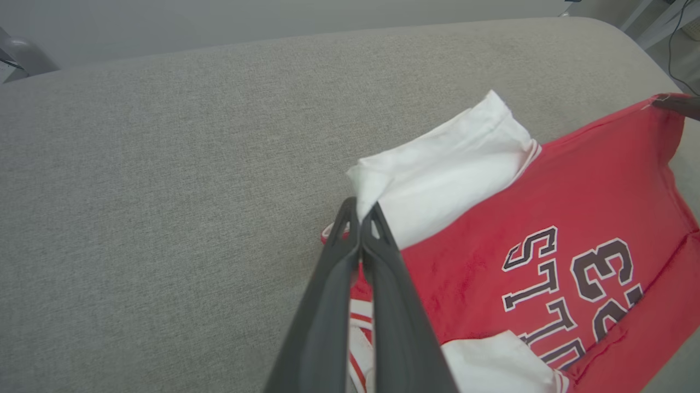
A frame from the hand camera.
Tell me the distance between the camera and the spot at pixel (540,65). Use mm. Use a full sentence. The z-distance from the camera to the spot at pixel (540,65) is 355 mm.
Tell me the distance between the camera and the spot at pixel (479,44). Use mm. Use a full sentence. The z-distance from the camera to the spot at pixel (479,44) is 359 mm.
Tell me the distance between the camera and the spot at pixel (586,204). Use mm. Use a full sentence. The z-distance from the camera to the spot at pixel (586,204) is 265 mm.
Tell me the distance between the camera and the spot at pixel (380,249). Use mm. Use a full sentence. The z-distance from the camera to the spot at pixel (380,249) is 78 mm.
